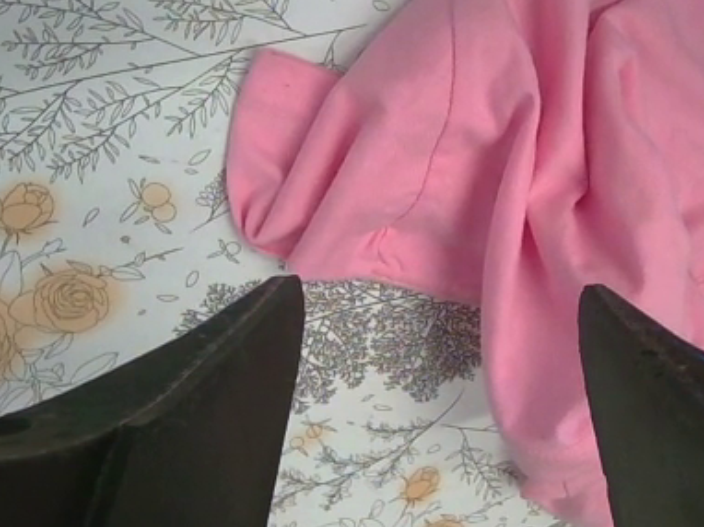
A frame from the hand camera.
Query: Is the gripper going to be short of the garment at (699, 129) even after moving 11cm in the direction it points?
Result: yes
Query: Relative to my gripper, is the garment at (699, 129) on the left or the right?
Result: right
